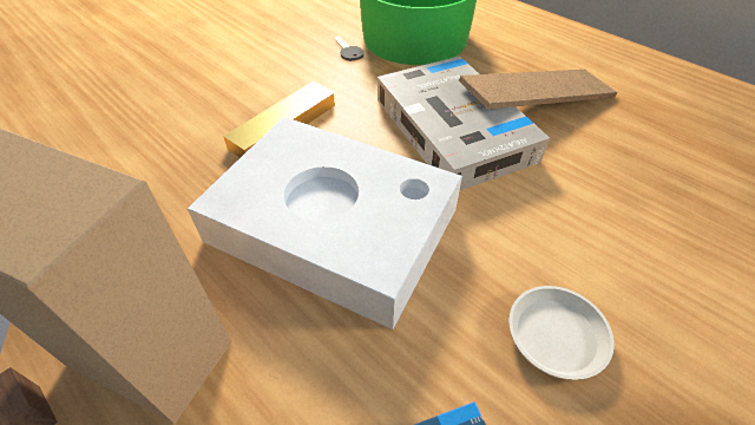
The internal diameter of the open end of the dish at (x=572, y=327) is 54 millimeters.
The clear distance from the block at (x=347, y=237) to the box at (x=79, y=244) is 49 millimeters.
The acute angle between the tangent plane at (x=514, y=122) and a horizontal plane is 0 degrees.
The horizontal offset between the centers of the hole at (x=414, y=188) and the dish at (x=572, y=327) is 118 millimeters.
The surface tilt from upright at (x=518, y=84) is 78 degrees.
